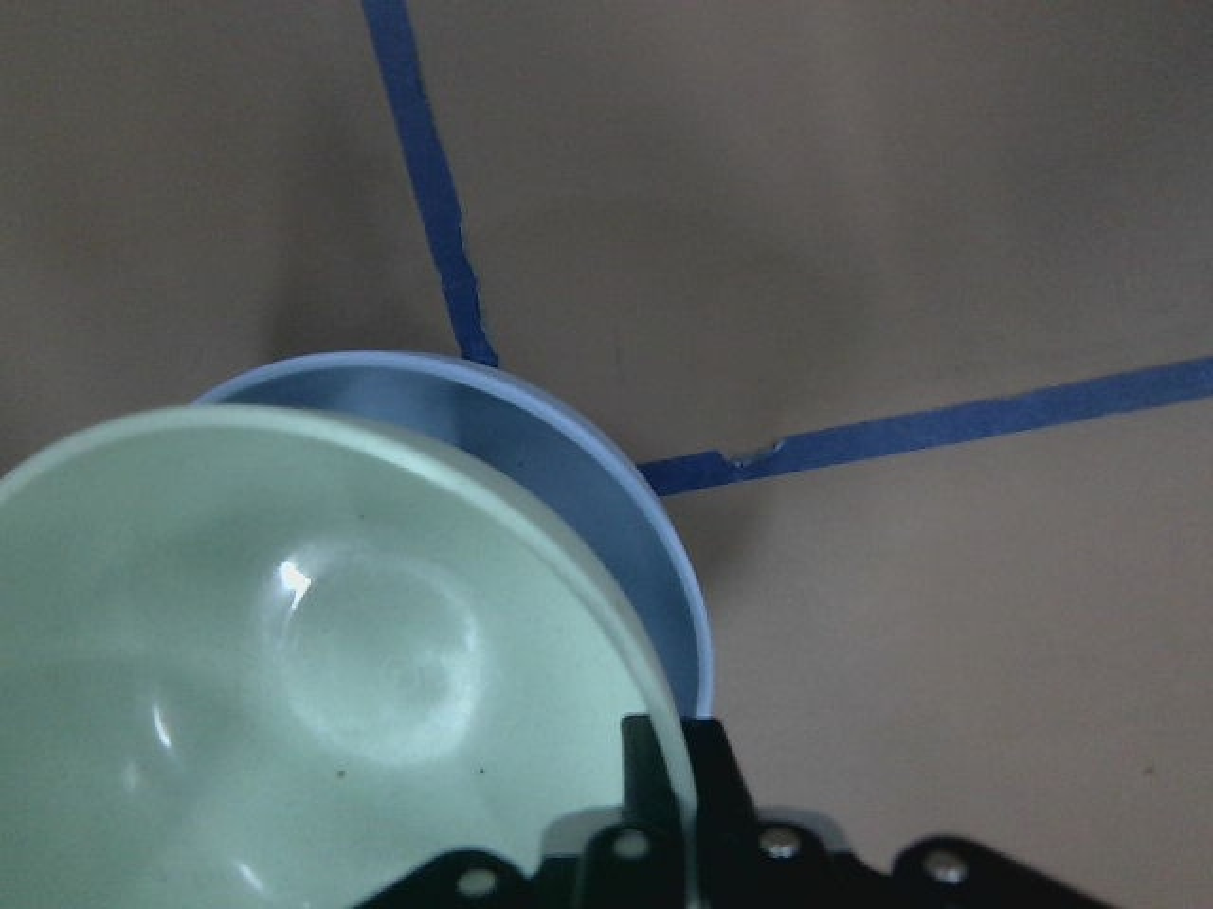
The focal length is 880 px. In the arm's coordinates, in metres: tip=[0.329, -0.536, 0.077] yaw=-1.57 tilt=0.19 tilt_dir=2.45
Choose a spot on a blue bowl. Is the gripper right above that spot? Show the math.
Blue bowl: pixel (637, 519)
Where the gripper would land: (690, 586)
Offset right in the image ≈ -0.012 m
Offset up in the image ≈ 0.026 m
Image right, in the arm's axes = (cos(yaw), sin(yaw)) = (cos(-1.57), sin(-1.57)) = (0.001, -1.000)
Image up, in the arm's axes = (-sin(yaw), cos(yaw)) = (1.000, 0.001)
Move = offset right * image right + offset up * image up = -0.012 * (0.001, -1.000) + 0.026 * (1.000, 0.001) = (0.026, 0.012) m
Target = tip + move = (0.329, -0.536) + (0.026, 0.012) = (0.355, -0.524) m
Length of the move = sqrt(0.026^2 + 0.012^2) = 0.029 m
Lined up (within 0.02 m)? 0.029 >= 0.02, so no
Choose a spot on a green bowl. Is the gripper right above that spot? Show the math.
Green bowl: pixel (323, 663)
Where the gripper would land: (690, 586)
Offset right in the image ≈ -0.083 m
Offset up in the image ≈ 0.000 m
Image right, in the arm's axes = (cos(yaw), sin(yaw)) = (cos(-1.57), sin(-1.57)) = (0.001, -1.000)
Image up, in the arm's axes = (-sin(yaw), cos(yaw)) = (1.000, 0.001)
Move = offset right * image right + offset up * image up = -0.083 * (0.001, -1.000) + 0.000 * (1.000, 0.001) = (0.000, 0.083) m
Target = tip + move = (0.329, -0.536) + (0.000, 0.083) = (0.329, -0.453) m
Length of the move = sqrt(0.000^2 + 0.083^2) = 0.083 m
Lined up (within 0.02 m)? 0.083 >= 0.02, so no
